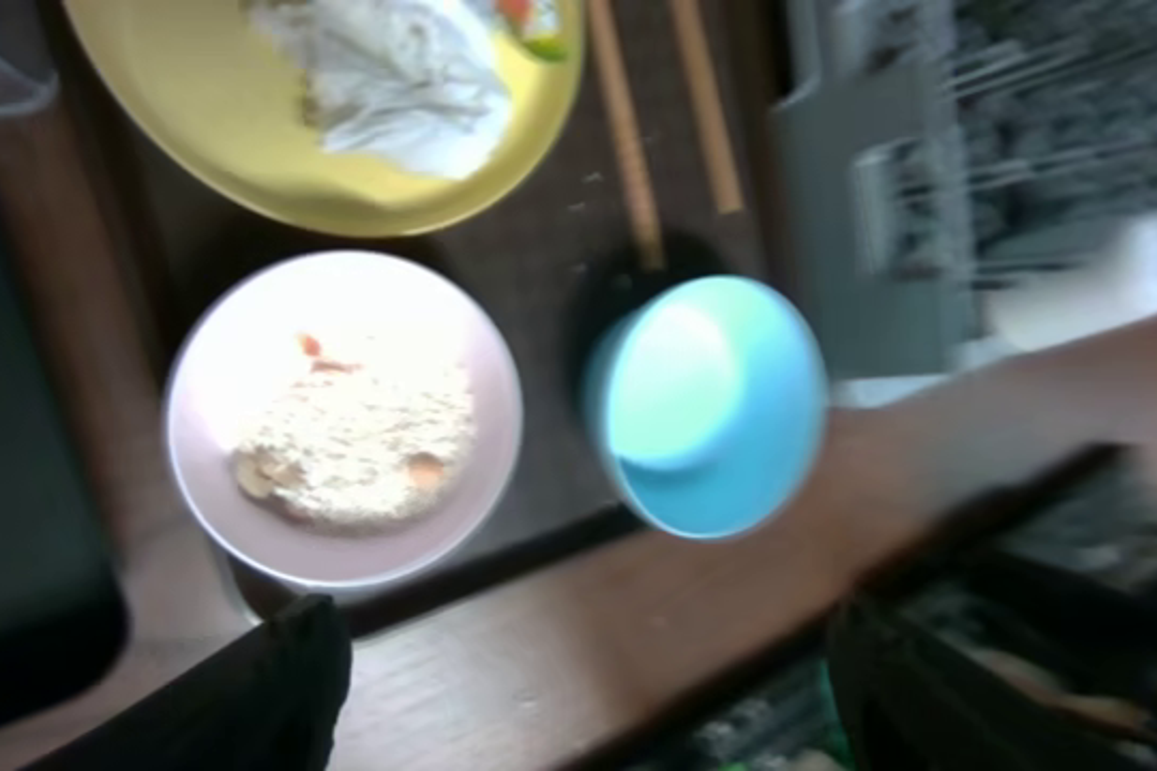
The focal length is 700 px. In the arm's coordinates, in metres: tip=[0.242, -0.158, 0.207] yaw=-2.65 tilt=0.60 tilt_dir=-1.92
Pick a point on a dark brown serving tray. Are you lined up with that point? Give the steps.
Dark brown serving tray: at (530, 255)
Where the gripper would land if lowered vertically: (348, 435)
Offset right in the image ≈ 0.081 m
Offset up in the image ≈ 0.077 m
Image right, in the arm's axes = (cos(yaw), sin(yaw)) = (cos(-2.65), sin(-2.65)) = (-0.882, -0.472)
Image up, in the arm's axes = (-sin(yaw), cos(yaw)) = (0.472, -0.882)
Move = offset right · image right + offset up · image up = 0.081 · (-0.882, -0.472) + 0.077 · (0.472, -0.882) = (-0.035, -0.106) m
Target = tip + move = (0.242, -0.158) + (-0.035, -0.106) = (0.207, -0.264) m
Length of the move = √((-0.035)² + (-0.106)²) = 0.112 m
Lined up (within 0.02 m)? 0.112 ≥ 0.02, so no
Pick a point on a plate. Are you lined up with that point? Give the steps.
Plate: at (198, 73)
Where the gripper would land if lowered vertically: (348, 435)
Offset right in the image ≈ -0.051 m
Offset up in the image ≈ 0.135 m
Image right, in the arm's axes = (cos(yaw), sin(yaw)) = (cos(-2.65), sin(-2.65)) = (-0.882, -0.472)
Image up, in the arm's axes = (-sin(yaw), cos(yaw)) = (0.472, -0.882)
Move = offset right · image right + offset up · image up = -0.051 · (-0.882, -0.472) + 0.135 · (0.472, -0.882) = (0.109, -0.095) m
Target = tip + move = (0.242, -0.158) + (0.109, -0.095) = (0.351, -0.253) m
Length of the move = √(0.109² + (-0.095)²) = 0.145 m
Lined up (within 0.02 m)? 0.145 ≥ 0.02, so no
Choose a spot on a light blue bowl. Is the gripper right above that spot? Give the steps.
Light blue bowl: at (705, 384)
Where the gripper would land if lowered vertically: (348, 435)
Offset right in the image ≈ 0.178 m
Offset up in the image ≈ 0.016 m
Image right, in the arm's axes = (cos(yaw), sin(yaw)) = (cos(-2.65), sin(-2.65)) = (-0.882, -0.472)
Image up, in the arm's axes = (-sin(yaw), cos(yaw)) = (0.472, -0.882)
Move = offset right · image right + offset up · image up = 0.178 · (-0.882, -0.472) + 0.016 · (0.472, -0.882) = (-0.149, -0.098) m
Target = tip + move = (0.242, -0.158) + (-0.149, -0.098) = (0.093, -0.256) m
Length of the move = √((-0.149)² + (-0.098)²) = 0.178 m
Lined up (within 0.02 m)? 0.178 ≥ 0.02, so no
